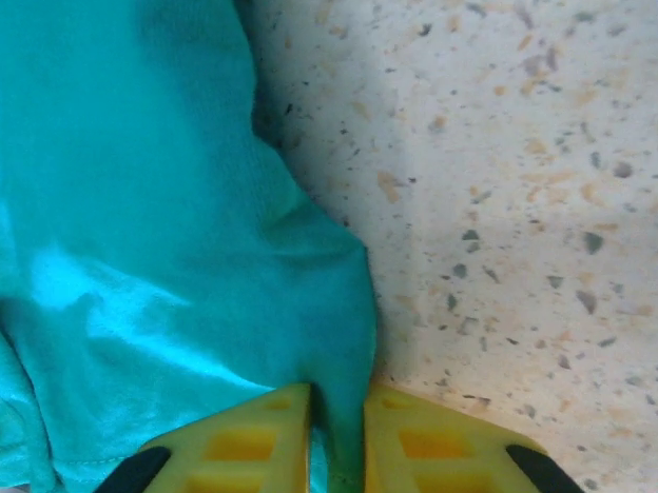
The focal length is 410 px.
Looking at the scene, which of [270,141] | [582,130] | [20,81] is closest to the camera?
[582,130]

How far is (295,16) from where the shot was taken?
71mm

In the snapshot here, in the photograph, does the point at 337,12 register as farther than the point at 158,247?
No

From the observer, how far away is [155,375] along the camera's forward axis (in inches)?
4.57

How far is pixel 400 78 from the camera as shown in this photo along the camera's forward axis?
0.067 meters

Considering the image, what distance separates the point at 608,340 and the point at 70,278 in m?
0.132

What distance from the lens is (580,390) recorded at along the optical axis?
7.1 centimetres

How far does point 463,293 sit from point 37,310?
0.133 metres

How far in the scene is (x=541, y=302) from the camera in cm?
6.9

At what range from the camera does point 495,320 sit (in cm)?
7.4

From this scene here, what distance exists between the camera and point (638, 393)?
0.067 m

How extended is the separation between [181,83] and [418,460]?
0.251 ft

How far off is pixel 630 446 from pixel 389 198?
6.0 centimetres

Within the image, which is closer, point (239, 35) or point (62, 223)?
point (239, 35)

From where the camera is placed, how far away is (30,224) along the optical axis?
120 millimetres

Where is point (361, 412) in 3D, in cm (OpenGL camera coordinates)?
(0.6, -3.3, -8.2)

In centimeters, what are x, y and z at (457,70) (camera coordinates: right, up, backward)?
(2.0, 2.7, -6.3)

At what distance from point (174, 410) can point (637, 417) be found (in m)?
0.110

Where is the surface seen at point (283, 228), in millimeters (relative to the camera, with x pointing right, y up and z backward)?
(-9, 4, -84)

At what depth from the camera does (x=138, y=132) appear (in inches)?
3.47

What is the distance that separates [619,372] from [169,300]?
0.095 metres

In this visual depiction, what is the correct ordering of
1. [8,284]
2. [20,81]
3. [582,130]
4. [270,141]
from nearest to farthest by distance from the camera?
1. [582,130]
2. [270,141]
3. [20,81]
4. [8,284]
